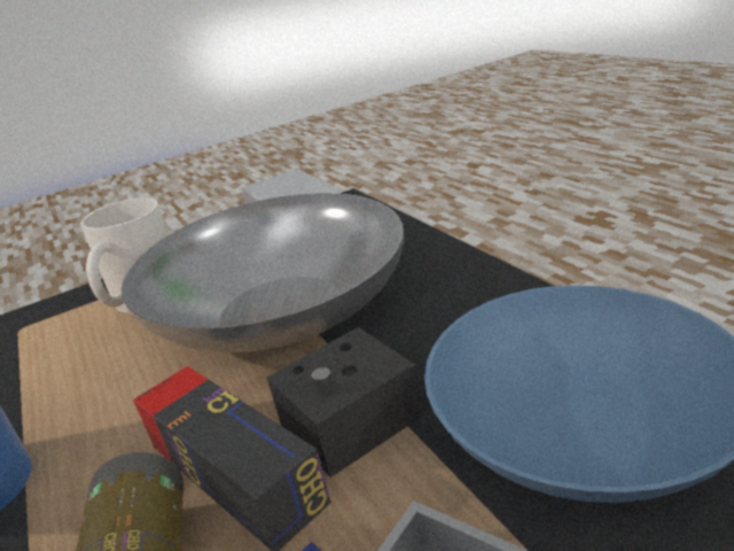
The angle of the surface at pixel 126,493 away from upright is 78°.
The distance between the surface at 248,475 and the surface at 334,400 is 7.0 cm.
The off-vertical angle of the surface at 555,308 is 33°.
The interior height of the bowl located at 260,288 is 6.2 cm.
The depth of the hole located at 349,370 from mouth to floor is 0.4 cm.
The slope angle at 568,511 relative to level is 0°.
